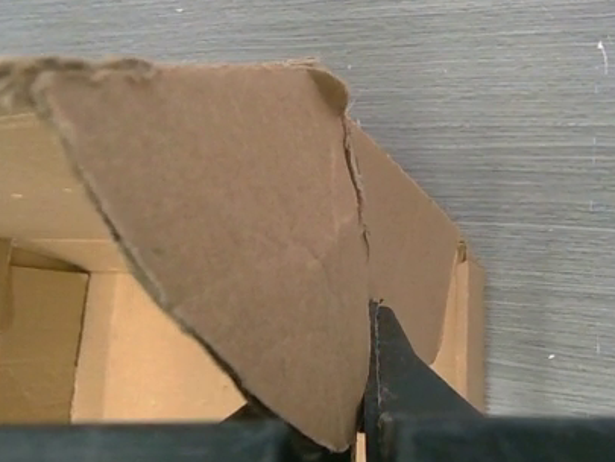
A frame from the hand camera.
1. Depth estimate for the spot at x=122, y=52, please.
0.419 metres
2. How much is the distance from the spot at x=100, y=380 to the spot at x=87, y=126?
0.333 metres
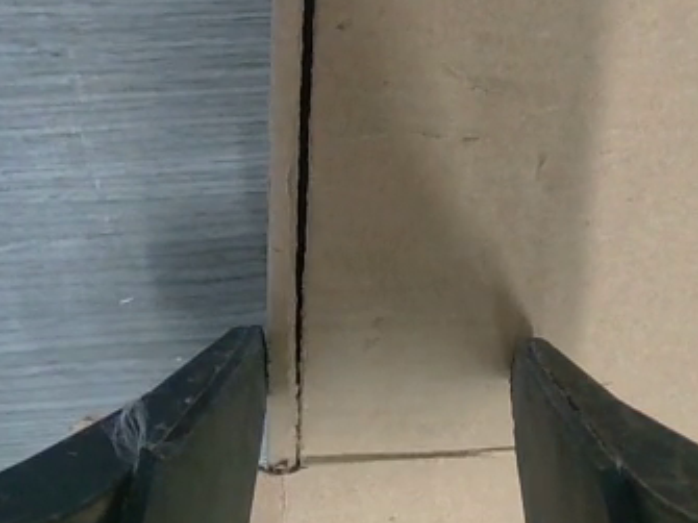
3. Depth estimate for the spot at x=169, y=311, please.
0.212 metres
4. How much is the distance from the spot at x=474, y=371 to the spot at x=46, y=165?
0.107 metres
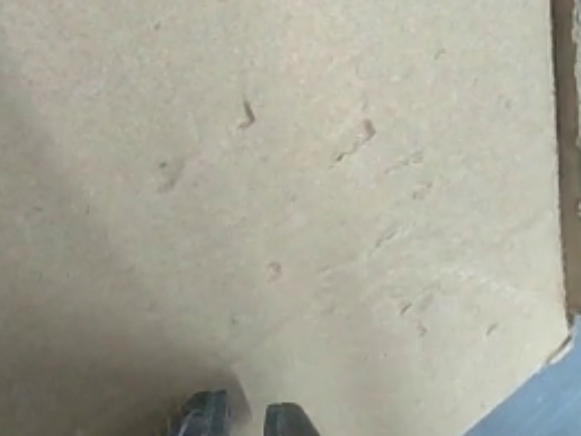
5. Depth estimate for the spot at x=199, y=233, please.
0.153 metres
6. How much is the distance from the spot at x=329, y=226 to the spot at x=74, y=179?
0.053 metres
